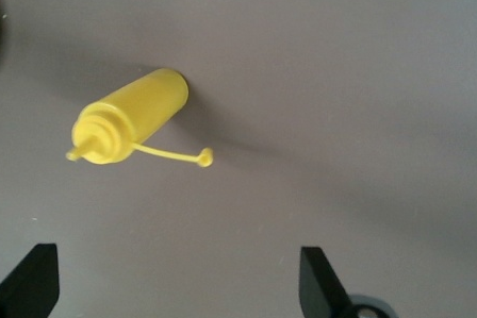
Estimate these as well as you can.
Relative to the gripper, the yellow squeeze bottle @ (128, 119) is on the left.
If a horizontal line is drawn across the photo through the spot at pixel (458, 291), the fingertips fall above it.
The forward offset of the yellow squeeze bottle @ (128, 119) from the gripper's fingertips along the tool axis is 14.4 cm.
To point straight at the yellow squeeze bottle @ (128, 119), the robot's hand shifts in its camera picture up.
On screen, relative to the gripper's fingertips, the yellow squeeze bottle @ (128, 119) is higher.
